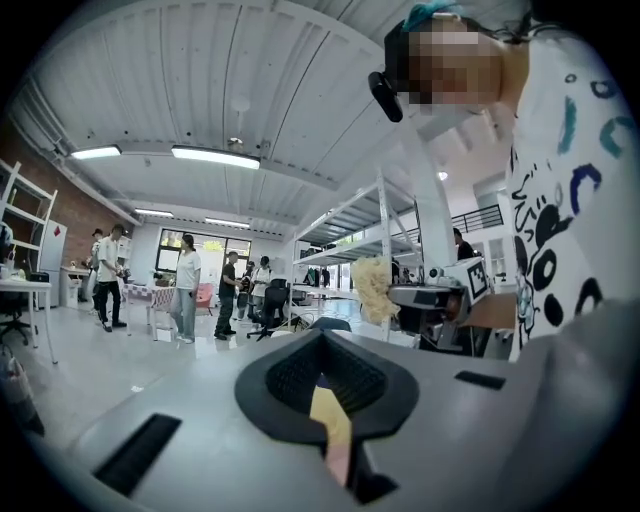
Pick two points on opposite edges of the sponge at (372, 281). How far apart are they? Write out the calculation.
Actual size ~ 9.2 cm
Opposite edges: (368, 258), (382, 323)
Size in pixels = sqrt((382 - 368)**2 + (323 - 258)**2) = 66 px
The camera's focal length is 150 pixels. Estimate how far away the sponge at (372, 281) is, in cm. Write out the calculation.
Depth = focal length * actual size / size in pixels = 150 * 9.2 / 66 = 20.9 cm
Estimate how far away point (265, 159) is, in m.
2.09
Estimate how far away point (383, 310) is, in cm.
18.9
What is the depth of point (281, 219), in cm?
425.4
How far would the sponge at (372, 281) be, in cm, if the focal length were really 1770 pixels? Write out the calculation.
Depth = focal length * actual size / size in pixels = 1770 * 9.2 / 66 = 246.7 cm
